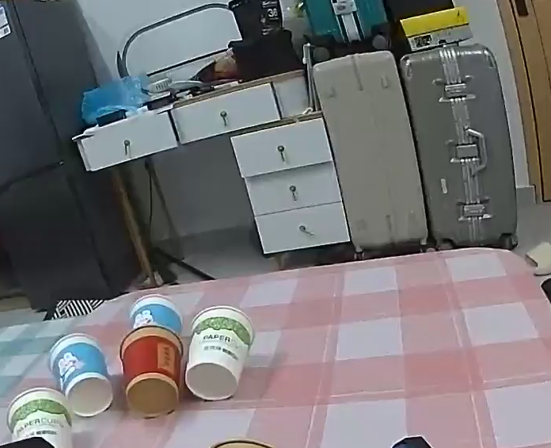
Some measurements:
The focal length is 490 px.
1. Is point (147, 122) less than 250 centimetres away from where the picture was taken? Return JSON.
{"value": true}
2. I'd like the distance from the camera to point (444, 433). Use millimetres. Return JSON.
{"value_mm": 367}
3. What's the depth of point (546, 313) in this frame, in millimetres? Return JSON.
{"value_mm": 499}
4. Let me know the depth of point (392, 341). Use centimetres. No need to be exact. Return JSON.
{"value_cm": 52}
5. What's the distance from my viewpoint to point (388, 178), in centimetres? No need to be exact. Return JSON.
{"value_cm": 184}
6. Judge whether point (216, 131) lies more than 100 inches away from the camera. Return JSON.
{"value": false}
